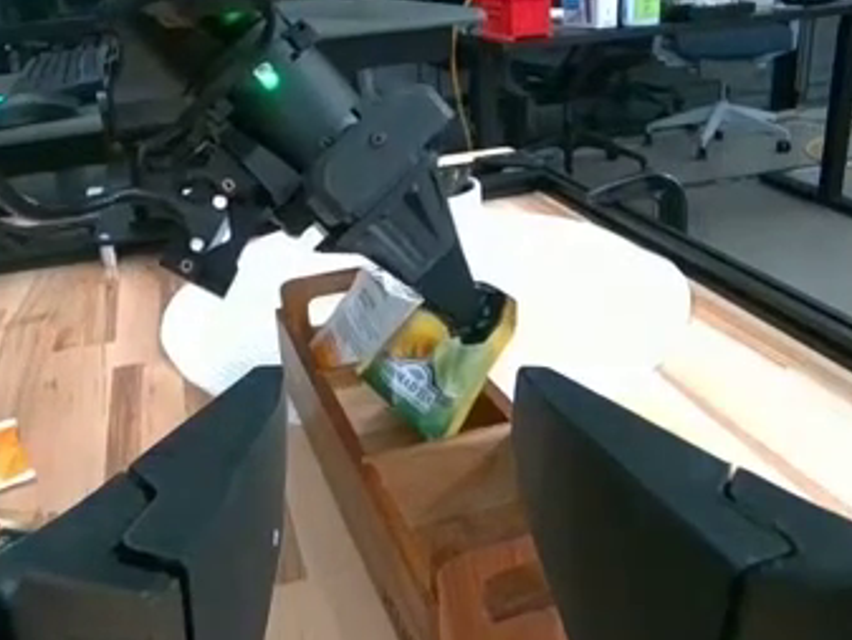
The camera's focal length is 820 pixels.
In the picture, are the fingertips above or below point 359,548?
Above
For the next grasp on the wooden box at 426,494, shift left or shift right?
Right
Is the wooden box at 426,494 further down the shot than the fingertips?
Yes
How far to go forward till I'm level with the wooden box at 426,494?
Approximately 19cm
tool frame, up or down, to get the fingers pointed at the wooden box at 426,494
Down
